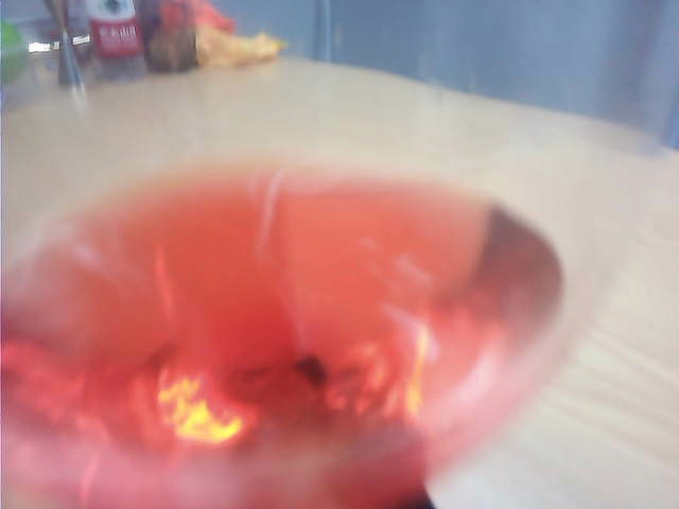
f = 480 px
1. Camera distance of the spot at <584, 391> (cm)? Leave out the unit.
22.1
2. What is the distance between the camera and the spot at <641, 350> (cm)? Leave out the unit.
24.5
3. Would you say the spot at <101, 145> lies more than 30 cm from where the camera is?
yes
4. Compare the depth of the spot at <606, 357> and the spot at <638, 194>; which is closer to the camera?
spot at <606, 357>
5. Please compute the straight-line distance between the spot at <606, 357> and the spot at <638, 194>. In cm, please. Leave out the unit.
23.9
6. Checking: how far is the spot at <639, 364> from my camera right now (cm)? Leave out the unit.
23.6
7. please estimate depth for the spot at <614, 227>
In cm, please. Leave out the unit.
36.4
